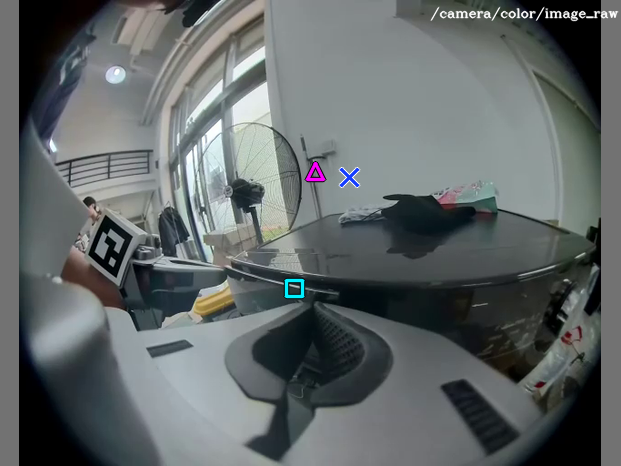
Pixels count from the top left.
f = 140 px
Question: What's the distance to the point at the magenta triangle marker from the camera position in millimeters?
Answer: 846 mm

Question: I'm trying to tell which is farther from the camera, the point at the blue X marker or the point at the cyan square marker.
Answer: The point at the blue X marker

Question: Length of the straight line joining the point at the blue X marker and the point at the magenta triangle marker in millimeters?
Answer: 225 mm

